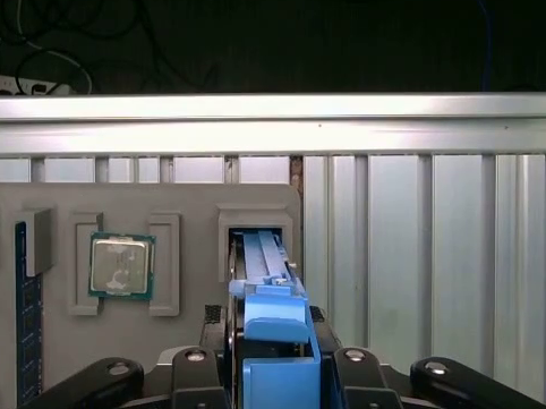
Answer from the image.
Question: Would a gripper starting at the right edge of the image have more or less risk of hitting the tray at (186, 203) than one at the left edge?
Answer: less

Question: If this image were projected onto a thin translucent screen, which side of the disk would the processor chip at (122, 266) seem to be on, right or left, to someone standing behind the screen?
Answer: right

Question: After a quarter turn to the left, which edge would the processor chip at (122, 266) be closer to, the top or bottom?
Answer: bottom

